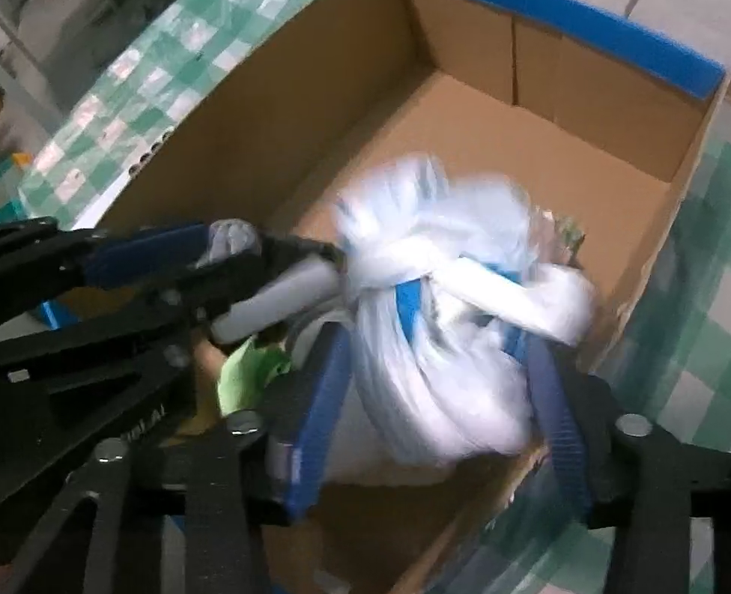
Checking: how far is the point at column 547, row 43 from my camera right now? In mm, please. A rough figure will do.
218 millimeters or so.
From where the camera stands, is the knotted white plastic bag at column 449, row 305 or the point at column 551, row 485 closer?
Going with the knotted white plastic bag at column 449, row 305.
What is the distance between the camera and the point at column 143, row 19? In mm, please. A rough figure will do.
Roughly 1084 millimeters.
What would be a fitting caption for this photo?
Robot grippers handle a tied bag over an open cardboard box.
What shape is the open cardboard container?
It is rectangular, with straight upright sides.
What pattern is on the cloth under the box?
Green and white checks
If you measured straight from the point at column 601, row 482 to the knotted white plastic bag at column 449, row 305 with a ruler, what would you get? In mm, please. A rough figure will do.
It comes to 74 millimeters.
